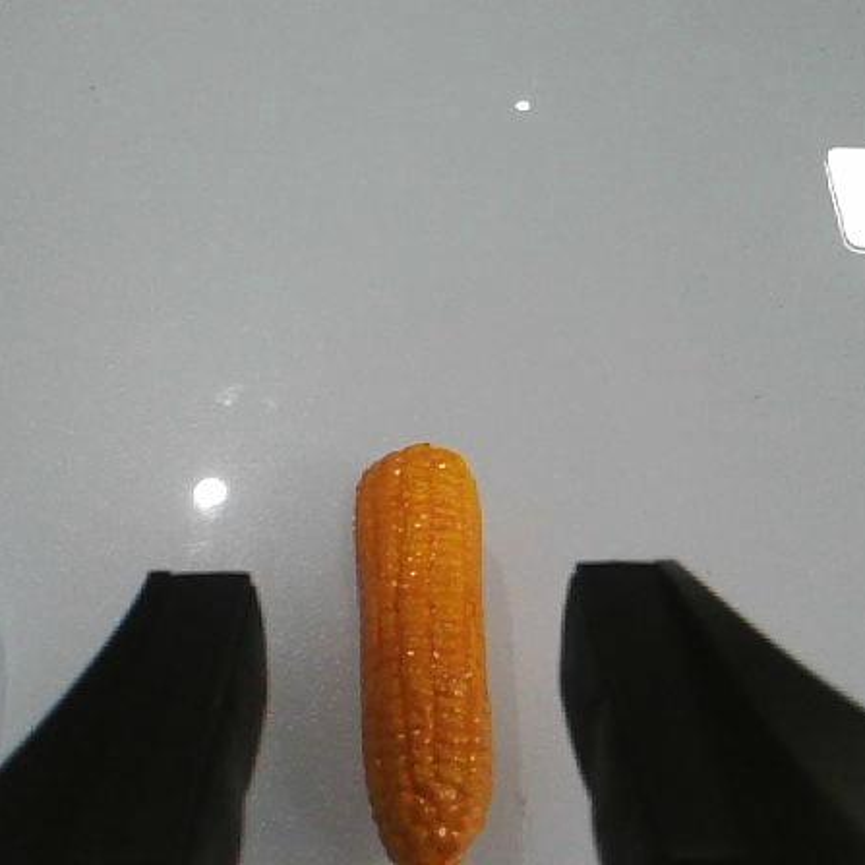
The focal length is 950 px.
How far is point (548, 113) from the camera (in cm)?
50.7
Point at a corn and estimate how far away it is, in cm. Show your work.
Location: (418, 506)
Edges: (363, 658), (485, 652)
Apparent size = √((485 − 363)² + (658 − 652)²) = 122 px
True size ≈ 3.8 cm
Depth = focal length × true size ÷ apparent size = 950 × 3.8 ÷ 122 = 29.6 cm
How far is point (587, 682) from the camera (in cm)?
10.2
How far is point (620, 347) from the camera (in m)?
0.41
